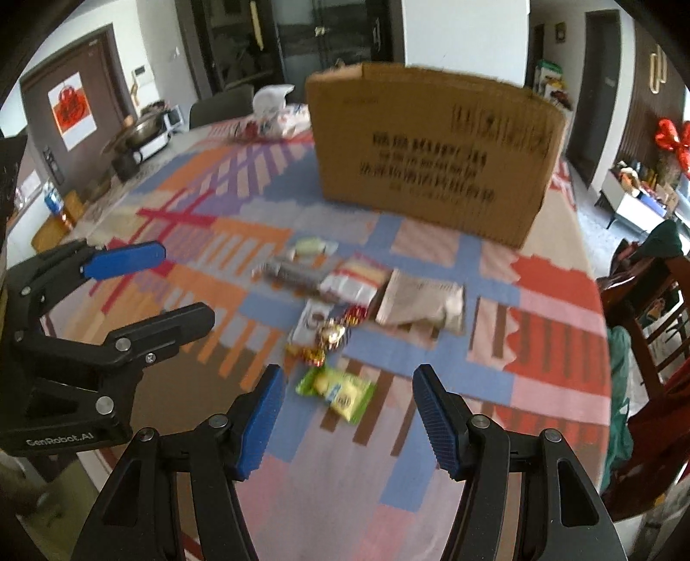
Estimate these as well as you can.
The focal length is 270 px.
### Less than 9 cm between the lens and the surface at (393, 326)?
no

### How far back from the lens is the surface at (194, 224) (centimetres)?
31.6 cm

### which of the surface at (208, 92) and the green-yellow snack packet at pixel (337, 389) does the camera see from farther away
the surface at (208, 92)

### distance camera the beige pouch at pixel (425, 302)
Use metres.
0.179 m

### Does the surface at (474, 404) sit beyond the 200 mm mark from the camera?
no

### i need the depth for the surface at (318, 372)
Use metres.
0.168 m

